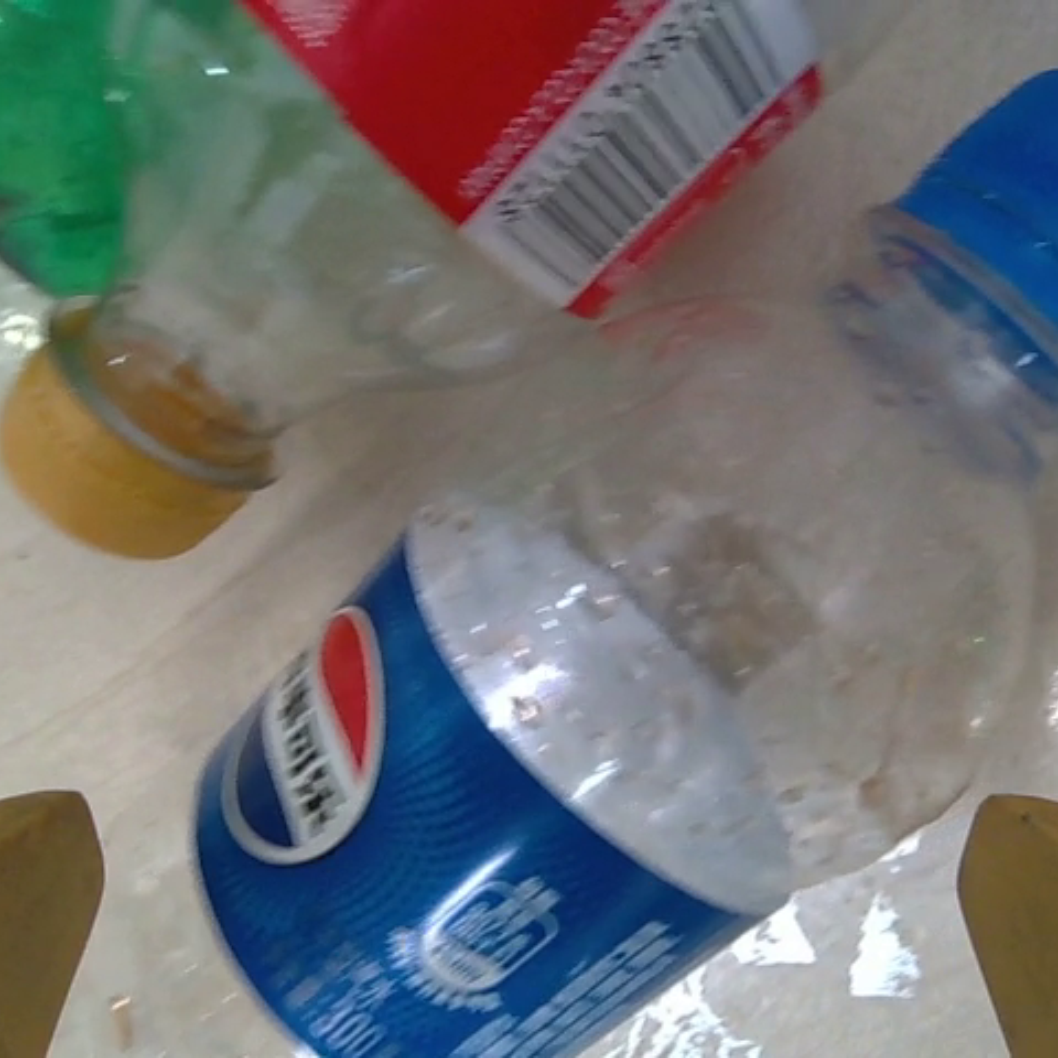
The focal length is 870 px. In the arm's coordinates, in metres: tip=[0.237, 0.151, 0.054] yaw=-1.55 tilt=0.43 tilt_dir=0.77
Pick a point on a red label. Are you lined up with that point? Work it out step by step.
Red label: at (452, 89)
Where the gripper would land: (530, 836)
Offset right in the picture ≈ 0.001 m
Offset up in the picture ≈ 0.068 m
Picture right, in the arm's axes = (cos(yaw), sin(yaw)) = (cos(-1.55), sin(-1.55)) = (0.021, -1.000)
Picture up, in the arm's axes = (-sin(yaw), cos(yaw)) = (1.000, 0.021)
Move = offset right × picture right + offset up × picture up = 0.001 × (0.021, -1.000) + 0.068 × (1.000, 0.021) = (0.068, 0.000) m
New position = tip + move = (0.237, 0.151) + (0.068, 0.000) = (0.305, 0.151) m
Distance to move = √(0.068² + 0.000²) = 0.068 m
Lined up (within 0.02 m)? 0.068 ≥ 0.02, so no
